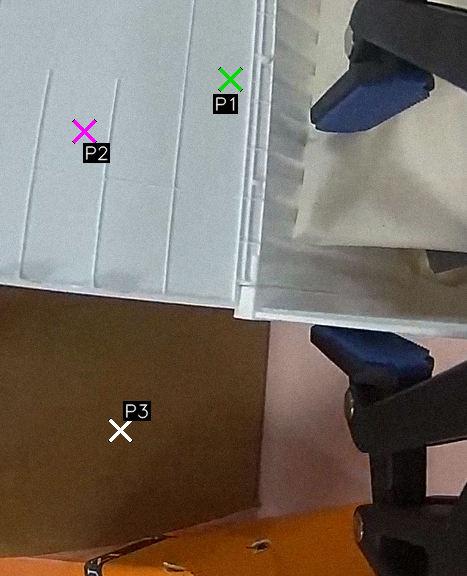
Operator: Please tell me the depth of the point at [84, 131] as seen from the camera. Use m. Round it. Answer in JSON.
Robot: {"value_m": 0.14}
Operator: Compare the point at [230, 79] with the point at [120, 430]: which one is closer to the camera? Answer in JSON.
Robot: {"value": "point at [230, 79]"}
